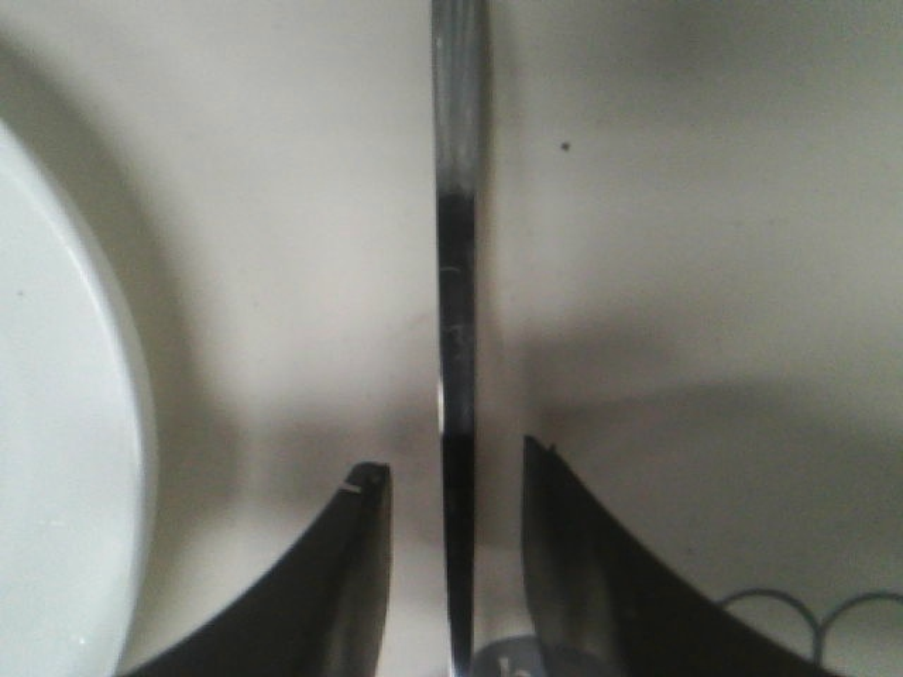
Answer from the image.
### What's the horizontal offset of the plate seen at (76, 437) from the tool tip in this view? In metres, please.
Left by 0.076 metres.

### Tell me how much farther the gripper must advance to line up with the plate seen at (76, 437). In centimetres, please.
2.3 centimetres.

